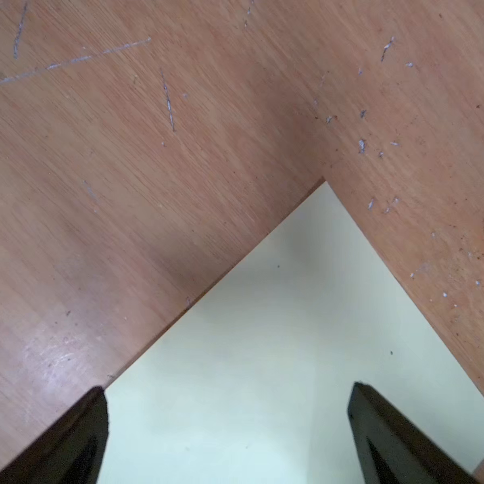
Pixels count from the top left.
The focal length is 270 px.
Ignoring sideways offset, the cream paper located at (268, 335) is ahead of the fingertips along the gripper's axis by 0.05 m.
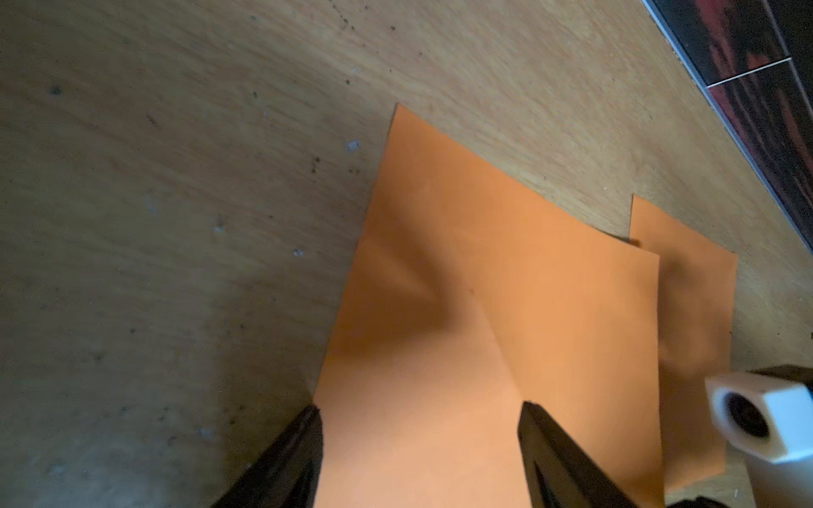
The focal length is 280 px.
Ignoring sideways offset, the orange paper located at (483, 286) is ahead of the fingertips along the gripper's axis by 0.05 m.
